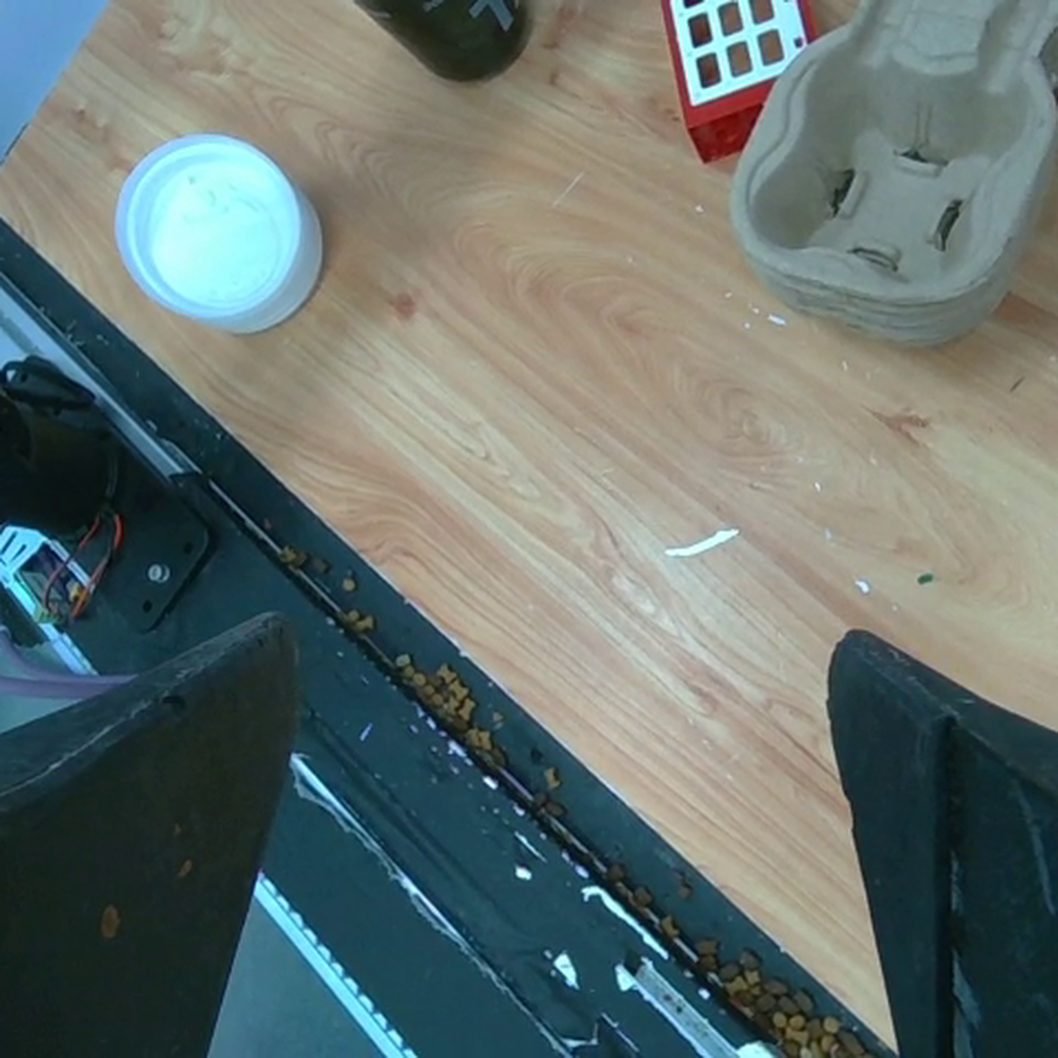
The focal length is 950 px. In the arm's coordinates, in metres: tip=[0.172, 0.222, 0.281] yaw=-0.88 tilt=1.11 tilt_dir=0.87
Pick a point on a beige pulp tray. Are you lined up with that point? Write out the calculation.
Beige pulp tray: at (891, 181)
Where the gripper would land, going straight down: (804, 688)
Offset right in the image ~ 0.049 m
Offset up in the image ~ 0.198 m
Image right, in the arm's axes = (cos(yaw), sin(yaw)) = (cos(-0.88), sin(-0.88)) = (0.637, -0.771)
Image up, in the arm's axes = (-sin(yaw), cos(yaw)) = (0.771, 0.637)
Move = offset right * image right + offset up * image up = 0.049 * (0.637, -0.771) + 0.198 * (0.771, 0.637) = (0.184, 0.088) m
Goal = tip + move = (0.172, 0.222) + (0.184, 0.088) = (0.356, 0.310) m
Length of the move = sqrt(0.184**2 + 0.088**2) = 0.204 m
Lined up (within 0.02 m)? 0.204 >= 0.02, so no
